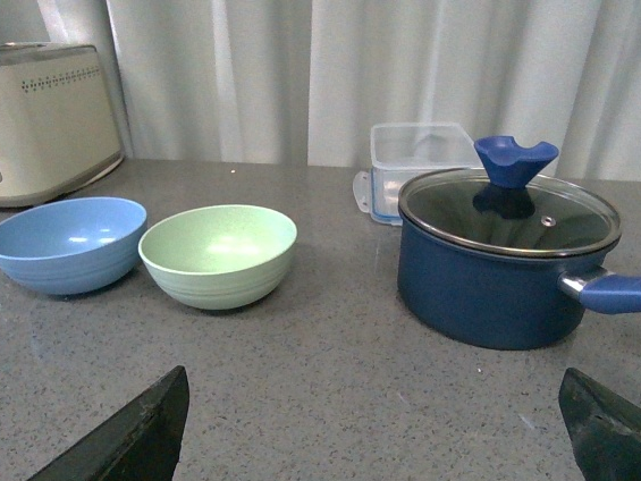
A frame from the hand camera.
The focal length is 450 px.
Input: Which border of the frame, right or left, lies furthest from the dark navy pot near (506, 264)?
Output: left
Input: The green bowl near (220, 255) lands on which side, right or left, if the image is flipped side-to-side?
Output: right
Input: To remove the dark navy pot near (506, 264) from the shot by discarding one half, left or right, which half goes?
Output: right
